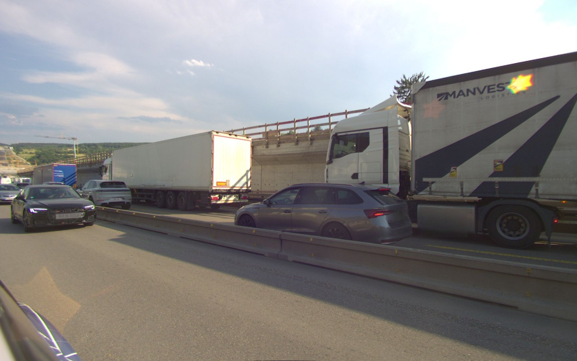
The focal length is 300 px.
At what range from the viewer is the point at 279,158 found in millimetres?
20880

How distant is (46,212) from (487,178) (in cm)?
1289

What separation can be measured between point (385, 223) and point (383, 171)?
3.48m

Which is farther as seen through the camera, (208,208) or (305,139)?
(305,139)

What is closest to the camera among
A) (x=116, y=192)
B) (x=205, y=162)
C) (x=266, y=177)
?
(x=205, y=162)

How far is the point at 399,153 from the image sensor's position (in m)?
8.25

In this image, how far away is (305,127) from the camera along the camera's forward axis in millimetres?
18976

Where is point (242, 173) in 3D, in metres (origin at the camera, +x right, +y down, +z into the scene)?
(-2.16, -0.31, 15.38)

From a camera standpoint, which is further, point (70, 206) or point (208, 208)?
point (208, 208)

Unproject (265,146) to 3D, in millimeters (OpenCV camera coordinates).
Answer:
(-1336, -2256, 21330)

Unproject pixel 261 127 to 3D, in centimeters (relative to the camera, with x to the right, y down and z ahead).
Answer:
(-161, -365, 2157)

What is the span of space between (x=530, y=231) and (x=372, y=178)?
12.3ft

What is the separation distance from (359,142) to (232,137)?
25.5ft

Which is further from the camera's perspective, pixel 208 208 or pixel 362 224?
pixel 208 208

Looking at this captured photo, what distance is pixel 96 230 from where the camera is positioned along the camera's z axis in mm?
9737

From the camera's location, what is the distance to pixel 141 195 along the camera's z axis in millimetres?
20315

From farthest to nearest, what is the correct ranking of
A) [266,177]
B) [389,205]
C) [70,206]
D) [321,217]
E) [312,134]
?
[266,177] → [312,134] → [70,206] → [321,217] → [389,205]

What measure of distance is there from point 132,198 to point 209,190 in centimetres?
538

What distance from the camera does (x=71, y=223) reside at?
37.6ft

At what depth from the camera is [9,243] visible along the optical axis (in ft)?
25.1

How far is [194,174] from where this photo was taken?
1543 cm

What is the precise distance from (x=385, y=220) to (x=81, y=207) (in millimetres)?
10990

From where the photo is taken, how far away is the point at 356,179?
9.09 meters
